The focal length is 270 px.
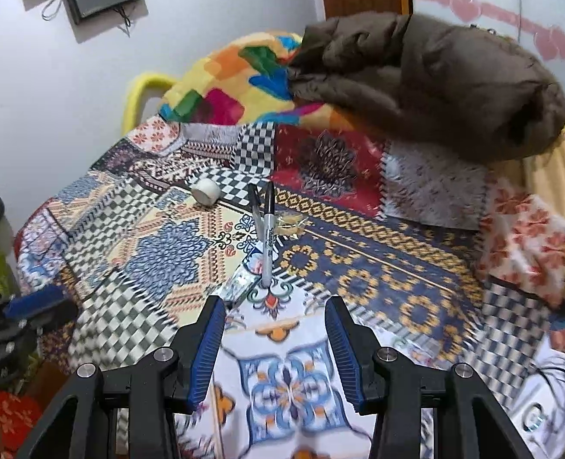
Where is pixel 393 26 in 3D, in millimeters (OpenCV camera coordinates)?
(159, -287, 270)

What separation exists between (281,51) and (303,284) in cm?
79.8

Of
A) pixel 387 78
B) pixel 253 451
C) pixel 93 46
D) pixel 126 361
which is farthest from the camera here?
pixel 93 46

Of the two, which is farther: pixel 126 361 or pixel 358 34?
pixel 358 34

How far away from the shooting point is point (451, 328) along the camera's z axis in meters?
0.239

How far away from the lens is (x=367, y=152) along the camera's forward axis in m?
0.372

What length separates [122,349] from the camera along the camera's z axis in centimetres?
24.6

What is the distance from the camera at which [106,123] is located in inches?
40.03

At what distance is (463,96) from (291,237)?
0.254 meters

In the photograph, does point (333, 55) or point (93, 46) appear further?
point (93, 46)

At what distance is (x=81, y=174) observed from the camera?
0.997 meters

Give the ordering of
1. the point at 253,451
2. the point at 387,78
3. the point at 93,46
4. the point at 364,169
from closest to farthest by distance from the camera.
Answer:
the point at 253,451 < the point at 387,78 < the point at 364,169 < the point at 93,46

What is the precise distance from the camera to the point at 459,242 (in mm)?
300

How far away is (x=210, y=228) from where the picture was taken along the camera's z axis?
349mm

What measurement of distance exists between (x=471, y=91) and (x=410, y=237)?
0.593 feet

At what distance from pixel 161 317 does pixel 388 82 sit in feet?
1.363

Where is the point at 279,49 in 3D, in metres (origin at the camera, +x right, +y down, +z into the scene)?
(-0.002, -0.598, 0.740)

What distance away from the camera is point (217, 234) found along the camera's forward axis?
1.114 ft

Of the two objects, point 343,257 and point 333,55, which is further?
point 333,55

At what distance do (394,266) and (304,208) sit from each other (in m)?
0.138

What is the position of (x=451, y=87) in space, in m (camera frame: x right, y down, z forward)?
(0.178, -0.149, 0.208)

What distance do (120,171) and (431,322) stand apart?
0.638 m

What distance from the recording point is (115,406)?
0.196 ft
